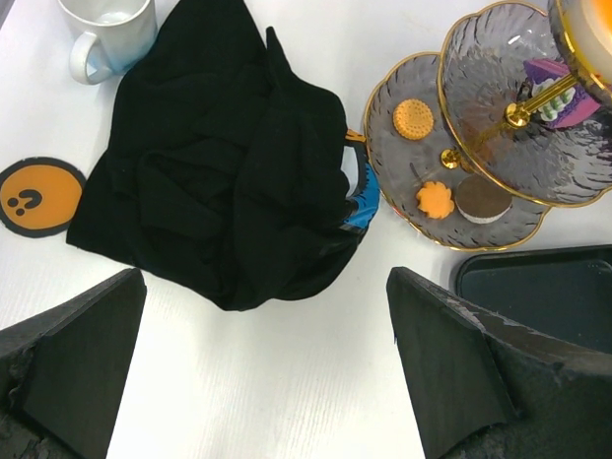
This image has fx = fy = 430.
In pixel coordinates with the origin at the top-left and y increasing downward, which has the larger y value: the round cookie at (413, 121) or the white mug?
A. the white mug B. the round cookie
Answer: B
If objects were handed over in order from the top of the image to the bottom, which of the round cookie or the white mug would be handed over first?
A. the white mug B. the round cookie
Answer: A
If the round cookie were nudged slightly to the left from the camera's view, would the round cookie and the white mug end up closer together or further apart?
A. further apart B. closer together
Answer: B
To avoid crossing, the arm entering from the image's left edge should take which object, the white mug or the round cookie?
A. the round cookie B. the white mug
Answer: B
